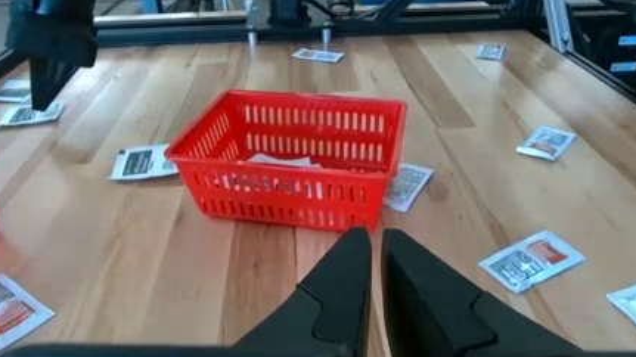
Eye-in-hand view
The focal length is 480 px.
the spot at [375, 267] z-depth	30 cm
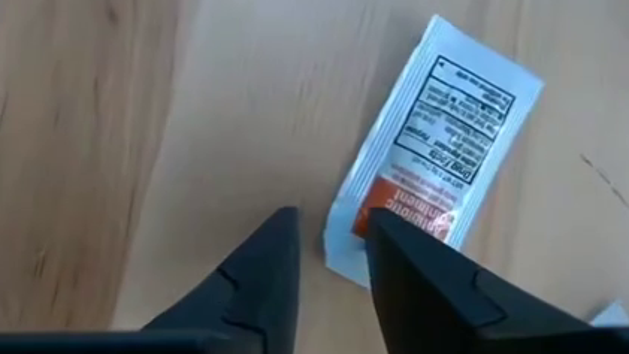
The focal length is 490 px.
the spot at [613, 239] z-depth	13 cm
